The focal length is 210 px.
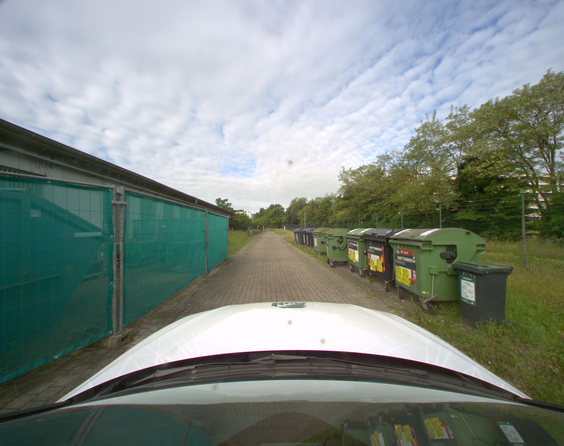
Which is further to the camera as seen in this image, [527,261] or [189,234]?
[527,261]

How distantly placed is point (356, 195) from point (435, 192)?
2257 centimetres

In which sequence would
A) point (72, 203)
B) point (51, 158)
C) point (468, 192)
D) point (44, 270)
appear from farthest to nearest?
point (468, 192), point (51, 158), point (72, 203), point (44, 270)

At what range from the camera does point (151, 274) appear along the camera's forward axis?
3.44 metres

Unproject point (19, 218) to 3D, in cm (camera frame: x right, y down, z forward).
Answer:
(-246, -3, 195)

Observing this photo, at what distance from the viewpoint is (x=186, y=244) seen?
4.77 metres

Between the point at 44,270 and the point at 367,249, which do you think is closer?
the point at 44,270

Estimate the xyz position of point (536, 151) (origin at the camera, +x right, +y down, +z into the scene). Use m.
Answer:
(18.90, -5.23, 15.95)

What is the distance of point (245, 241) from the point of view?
21.7m

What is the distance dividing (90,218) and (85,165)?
744 centimetres

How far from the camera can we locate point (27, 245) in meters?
1.99

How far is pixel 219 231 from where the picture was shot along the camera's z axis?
7.87 meters

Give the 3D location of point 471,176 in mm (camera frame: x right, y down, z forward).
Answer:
(18678, -4487, 21211)

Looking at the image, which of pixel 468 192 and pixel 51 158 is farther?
pixel 468 192

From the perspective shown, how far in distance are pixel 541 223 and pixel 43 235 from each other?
83.0 ft

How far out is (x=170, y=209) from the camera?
4.03 meters

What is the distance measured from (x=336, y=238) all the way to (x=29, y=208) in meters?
7.24

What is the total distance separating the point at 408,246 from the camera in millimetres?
3901

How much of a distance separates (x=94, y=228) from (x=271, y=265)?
6077mm

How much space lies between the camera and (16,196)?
195 centimetres

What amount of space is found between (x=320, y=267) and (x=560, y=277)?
227 inches

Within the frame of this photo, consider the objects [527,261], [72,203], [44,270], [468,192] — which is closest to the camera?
[44,270]

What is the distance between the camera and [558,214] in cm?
1458
